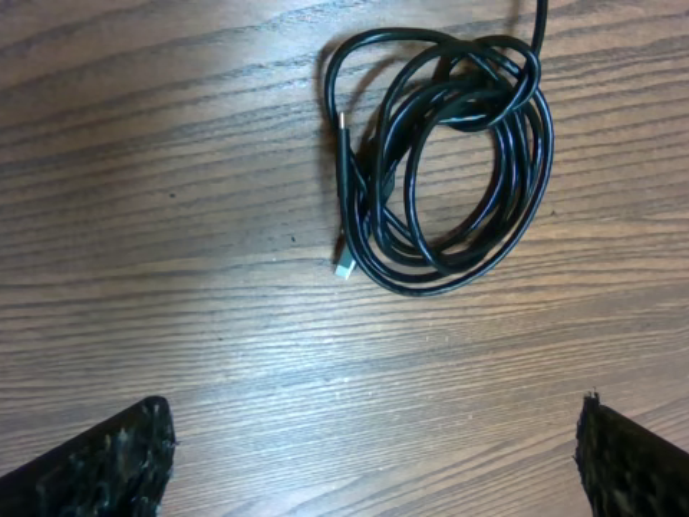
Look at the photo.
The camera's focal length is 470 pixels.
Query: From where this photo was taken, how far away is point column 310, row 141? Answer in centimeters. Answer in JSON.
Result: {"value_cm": 21.8}
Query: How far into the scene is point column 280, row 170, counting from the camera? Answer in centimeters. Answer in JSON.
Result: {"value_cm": 22.0}
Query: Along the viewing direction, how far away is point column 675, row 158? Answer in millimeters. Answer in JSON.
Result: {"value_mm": 267}
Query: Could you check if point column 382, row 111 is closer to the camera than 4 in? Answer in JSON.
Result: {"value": false}
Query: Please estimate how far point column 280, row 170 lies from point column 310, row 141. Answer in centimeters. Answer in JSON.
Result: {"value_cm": 1.9}
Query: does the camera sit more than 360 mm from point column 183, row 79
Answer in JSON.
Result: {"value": false}
